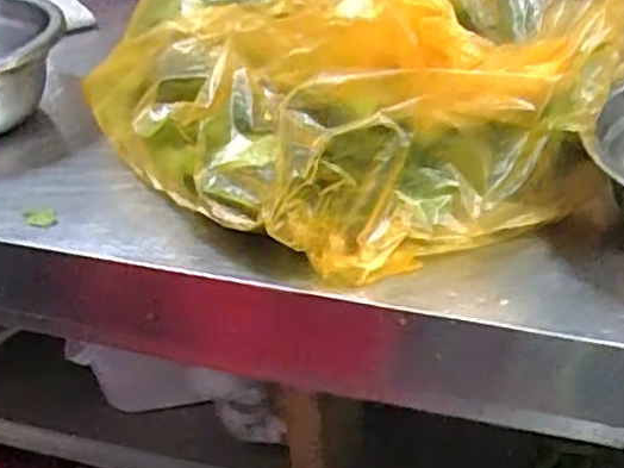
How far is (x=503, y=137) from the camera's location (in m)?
0.370

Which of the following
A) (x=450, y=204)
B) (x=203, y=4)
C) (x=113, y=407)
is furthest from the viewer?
(x=113, y=407)

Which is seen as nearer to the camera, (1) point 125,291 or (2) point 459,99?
(2) point 459,99

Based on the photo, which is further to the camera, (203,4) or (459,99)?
(203,4)

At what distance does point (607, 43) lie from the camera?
39.5 centimetres

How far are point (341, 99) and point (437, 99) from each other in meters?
0.051

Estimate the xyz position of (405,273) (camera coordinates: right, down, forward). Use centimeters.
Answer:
(4.9, 2.1, 36.7)

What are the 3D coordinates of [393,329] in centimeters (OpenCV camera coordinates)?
(4.1, 4.8, 35.2)

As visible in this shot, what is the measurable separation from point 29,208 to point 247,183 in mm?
154

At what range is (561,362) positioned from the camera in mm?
327

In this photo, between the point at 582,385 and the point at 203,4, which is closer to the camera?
the point at 582,385

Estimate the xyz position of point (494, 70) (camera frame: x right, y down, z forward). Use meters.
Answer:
(0.090, -0.078, 0.357)

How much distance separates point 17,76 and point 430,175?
301 mm

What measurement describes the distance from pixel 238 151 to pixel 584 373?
7.89 inches

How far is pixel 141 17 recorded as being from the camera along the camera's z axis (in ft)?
1.663

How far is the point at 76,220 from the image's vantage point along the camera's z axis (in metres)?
0.425

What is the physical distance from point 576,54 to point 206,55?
194mm

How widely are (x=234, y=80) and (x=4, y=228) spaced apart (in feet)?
0.514

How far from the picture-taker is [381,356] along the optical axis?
1.195 ft

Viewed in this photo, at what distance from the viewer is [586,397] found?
1.092ft

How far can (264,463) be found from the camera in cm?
62.7

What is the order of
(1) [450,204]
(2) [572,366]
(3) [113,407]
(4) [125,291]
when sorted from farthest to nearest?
(3) [113,407]
(4) [125,291]
(1) [450,204]
(2) [572,366]

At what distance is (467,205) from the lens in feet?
1.176
